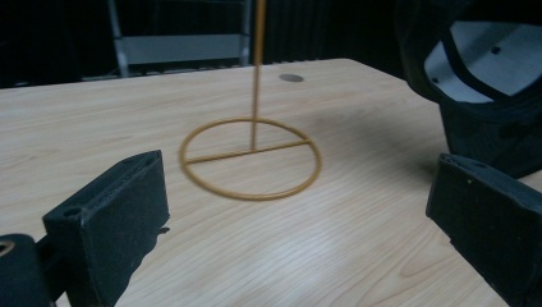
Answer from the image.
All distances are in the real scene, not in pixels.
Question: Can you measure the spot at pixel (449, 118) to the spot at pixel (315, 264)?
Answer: 187 millimetres

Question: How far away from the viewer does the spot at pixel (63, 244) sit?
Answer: 55 millimetres

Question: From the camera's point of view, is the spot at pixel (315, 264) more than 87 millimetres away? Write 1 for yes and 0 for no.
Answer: 1

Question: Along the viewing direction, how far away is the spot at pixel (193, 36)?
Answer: 1684 millimetres

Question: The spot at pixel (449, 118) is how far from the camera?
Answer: 262 millimetres

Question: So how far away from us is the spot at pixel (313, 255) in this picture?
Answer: 216 millimetres

